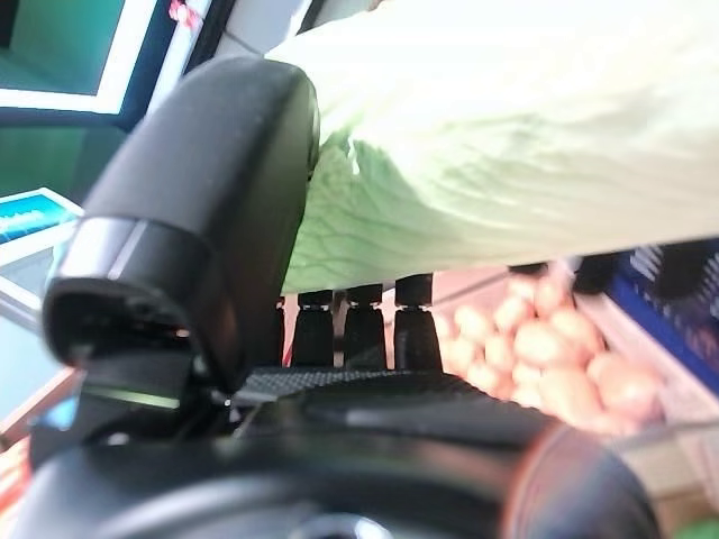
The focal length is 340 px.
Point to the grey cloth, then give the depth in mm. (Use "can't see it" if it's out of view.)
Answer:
can't see it
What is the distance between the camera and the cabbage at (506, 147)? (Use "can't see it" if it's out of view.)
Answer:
89mm
